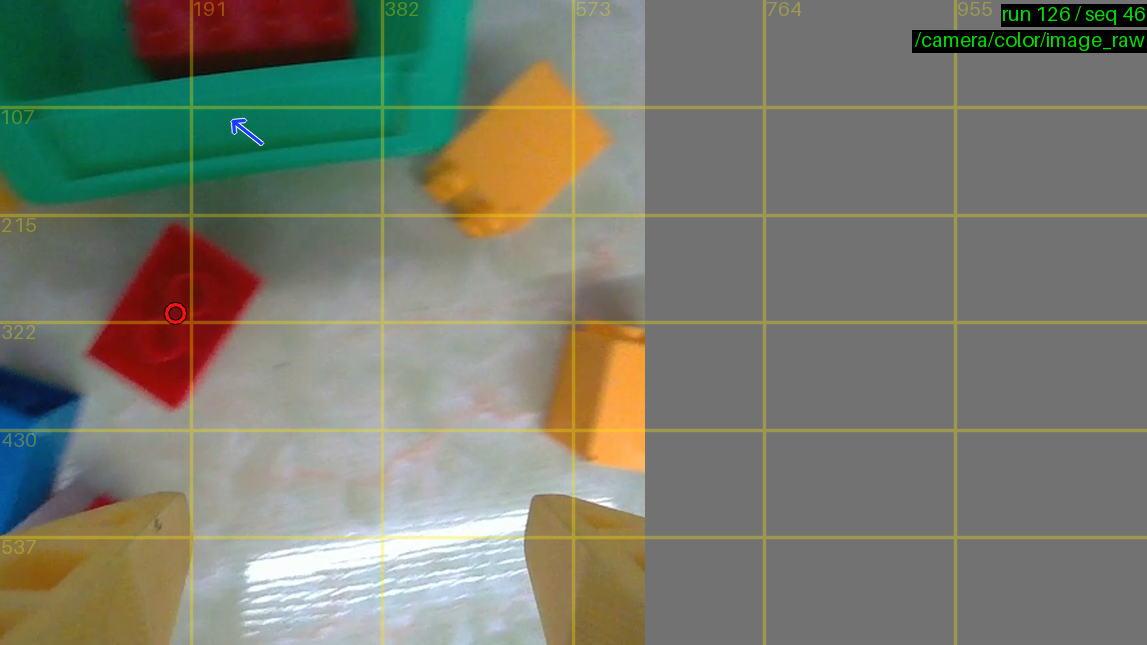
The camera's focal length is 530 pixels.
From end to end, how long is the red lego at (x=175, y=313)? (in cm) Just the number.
4.8
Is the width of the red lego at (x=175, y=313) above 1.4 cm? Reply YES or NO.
YES
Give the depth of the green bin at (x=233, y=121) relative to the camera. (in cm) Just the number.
13.6
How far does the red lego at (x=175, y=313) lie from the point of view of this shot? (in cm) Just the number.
15.9
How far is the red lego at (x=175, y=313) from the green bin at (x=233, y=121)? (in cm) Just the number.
5.9
